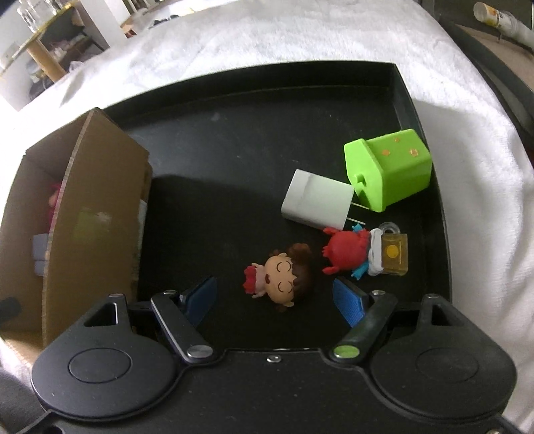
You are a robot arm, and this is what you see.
(1) Using the green block at (389, 170) as the baseline, is the tray at (250, 134) closer to the camera or farther from it?
[a] farther
[b] closer
Solution: a
(2) If the yellow lock at (394, 254) marks the destination, how far should the white plug at (317, 200) travel left/right, up/down and forward/back as the camera sees it?
[a] right: 5 cm, up: 4 cm, back: 2 cm
[b] left: 5 cm, up: 4 cm, back: 2 cm
[c] right: 5 cm, down: 4 cm, back: 2 cm
[d] left: 5 cm, down: 4 cm, back: 2 cm
Solution: c
(3) Going from the doll at (284, 275) to the yellow lock at (394, 254), what are the camera-frame left/right, up/down and forward/back distances?
[a] left: 7 cm, up: 1 cm, back: 0 cm
[b] right: 7 cm, up: 1 cm, back: 0 cm
Solution: b
(4) The tray at (250, 134) doesn't move. Which way, right or left, does the red crab need to travel in the image to reach it?
[a] right
[b] left
Solution: b
(5) Is the white plug narrow enough to grasp if the fingers open to 2 cm?
[a] No
[b] Yes
Solution: a
(6) which way does the tray at (250, 134) need to move to get to the green block at (389, 170)? left or right?
[a] left
[b] right
Solution: b
(7) Toward the green block at (389, 170), does the red crab need to move up or down in the image?
[a] up
[b] down
Solution: a
(8) which way does the tray at (250, 134) move in the image to get to the red crab, up or down?
[a] down
[b] up
Solution: a
